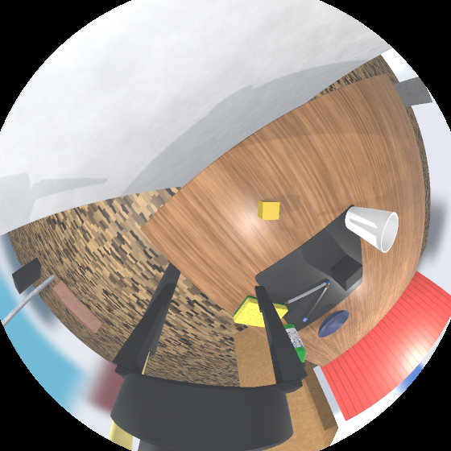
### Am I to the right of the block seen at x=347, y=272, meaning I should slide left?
no

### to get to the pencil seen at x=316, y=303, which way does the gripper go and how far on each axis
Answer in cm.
25.4 centimeters right, then 19.4 centimeters down, then 13.3 centimeters forward

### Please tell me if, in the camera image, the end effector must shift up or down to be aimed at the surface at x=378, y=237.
up

